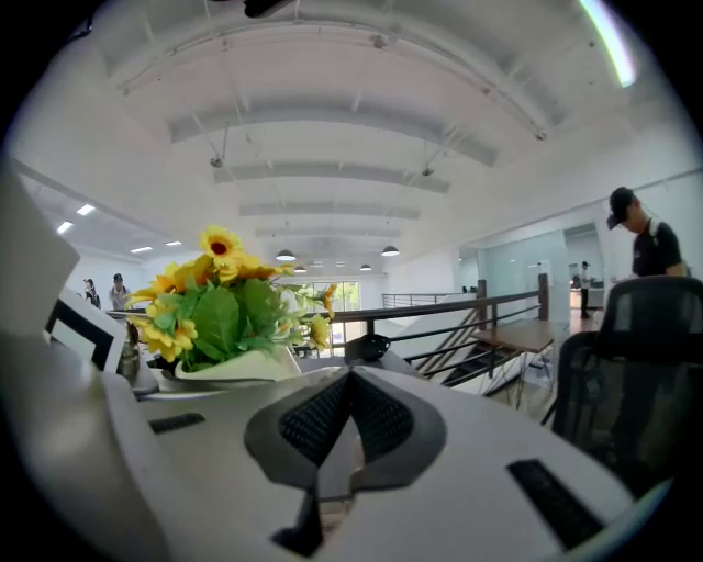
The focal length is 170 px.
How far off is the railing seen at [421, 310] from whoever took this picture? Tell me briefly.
Close to 1.18 metres.
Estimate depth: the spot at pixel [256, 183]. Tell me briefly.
2.98 metres from the camera.
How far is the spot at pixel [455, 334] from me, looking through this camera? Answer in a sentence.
I'd estimate 2.77 metres.
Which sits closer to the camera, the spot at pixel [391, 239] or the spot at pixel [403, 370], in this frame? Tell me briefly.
Looks like the spot at pixel [403, 370].
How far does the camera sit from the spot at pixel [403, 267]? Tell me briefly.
Looks like 6.17 metres.
